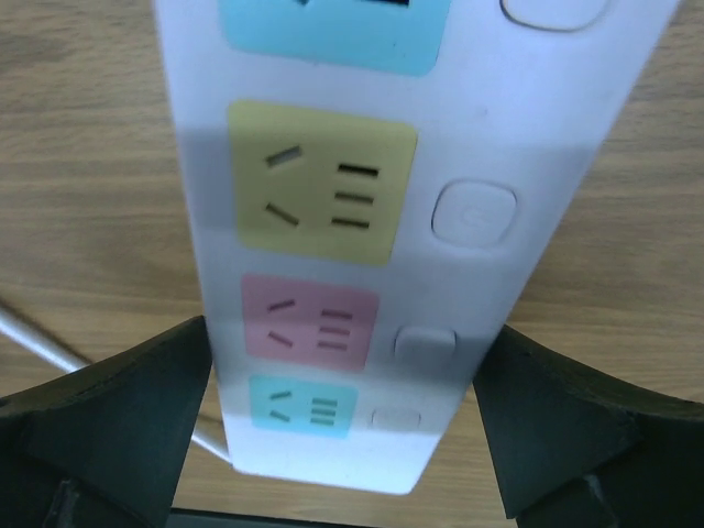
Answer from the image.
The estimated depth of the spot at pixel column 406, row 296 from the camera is 0.10 m.
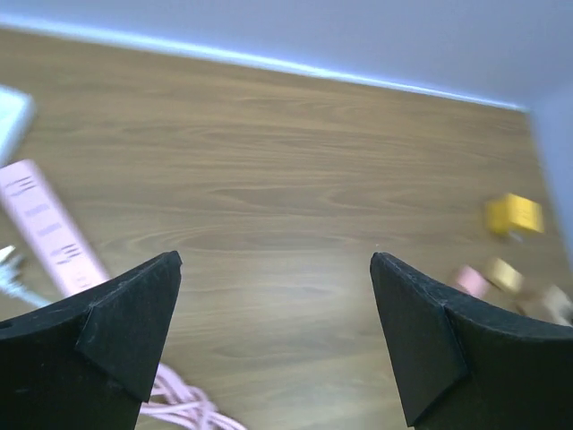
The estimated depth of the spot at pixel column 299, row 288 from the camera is 0.52 m.
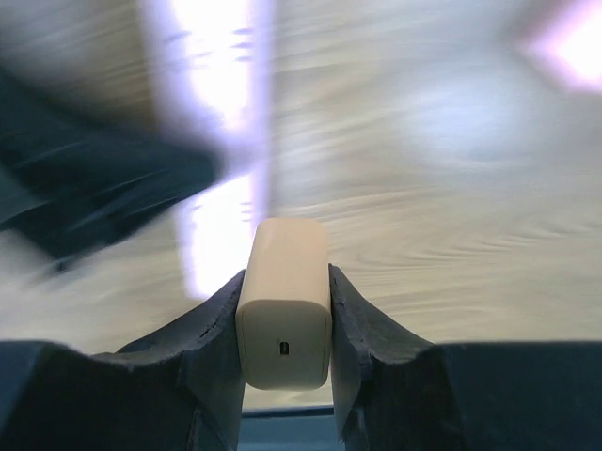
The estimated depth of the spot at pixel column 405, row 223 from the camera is 0.26 m.
